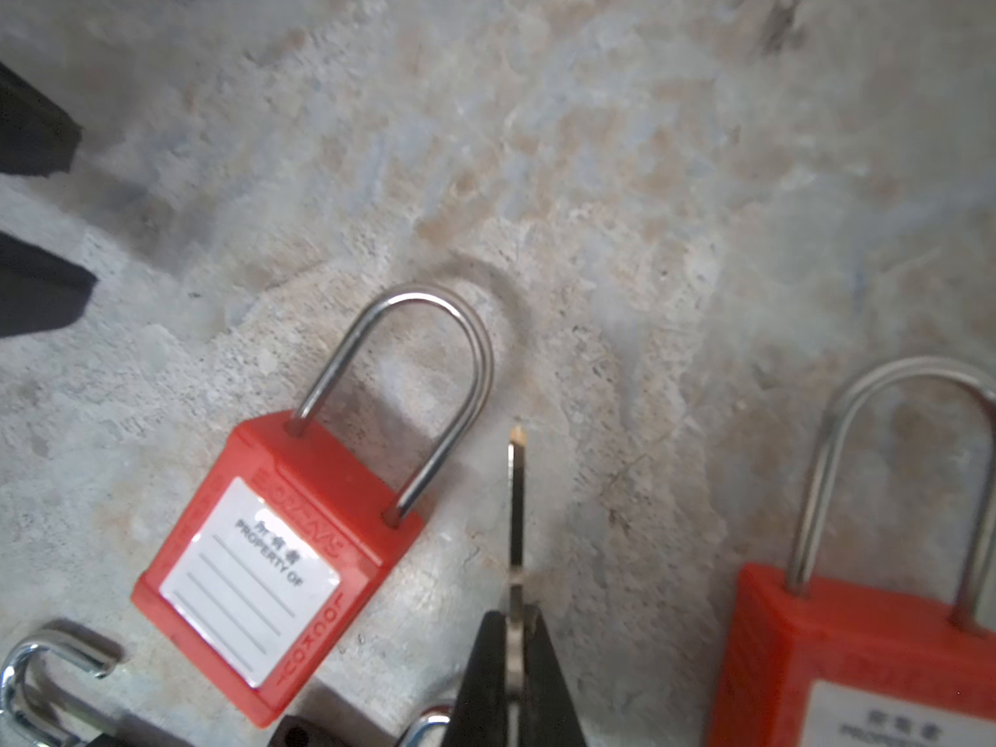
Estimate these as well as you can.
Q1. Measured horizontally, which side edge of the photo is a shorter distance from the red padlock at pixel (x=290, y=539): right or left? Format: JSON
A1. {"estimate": "left"}

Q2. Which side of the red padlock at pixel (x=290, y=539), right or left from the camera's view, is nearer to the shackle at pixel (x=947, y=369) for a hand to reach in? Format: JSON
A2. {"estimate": "right"}

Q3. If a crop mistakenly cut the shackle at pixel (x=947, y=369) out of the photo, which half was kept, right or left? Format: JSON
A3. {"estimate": "left"}

